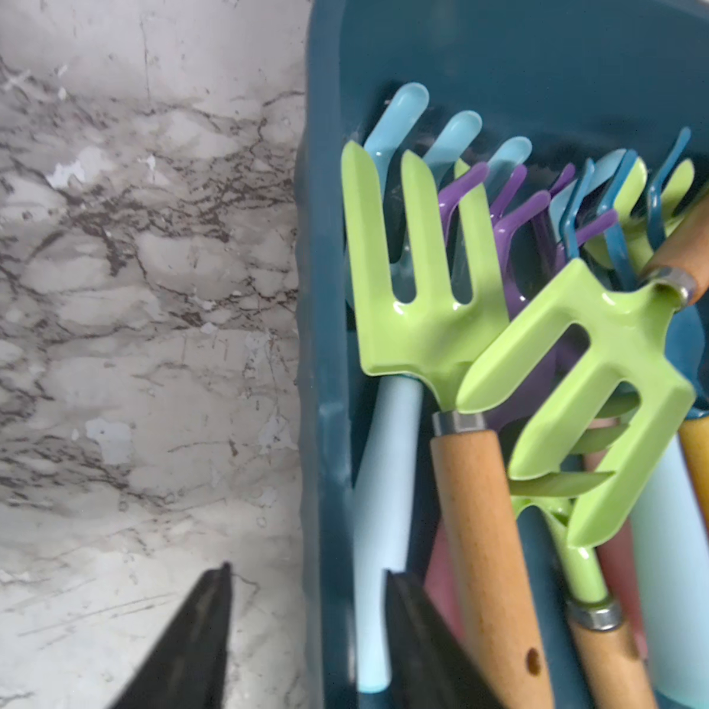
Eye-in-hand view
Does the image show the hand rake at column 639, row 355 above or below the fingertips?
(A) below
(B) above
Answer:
(B)
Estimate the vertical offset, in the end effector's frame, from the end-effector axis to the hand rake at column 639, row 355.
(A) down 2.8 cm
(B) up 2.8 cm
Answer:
(B)
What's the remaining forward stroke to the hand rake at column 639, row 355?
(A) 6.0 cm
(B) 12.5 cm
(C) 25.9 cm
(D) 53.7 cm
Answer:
(A)
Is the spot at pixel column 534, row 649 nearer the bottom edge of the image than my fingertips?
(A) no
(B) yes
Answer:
(B)
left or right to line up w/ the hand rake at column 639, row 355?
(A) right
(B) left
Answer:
(A)
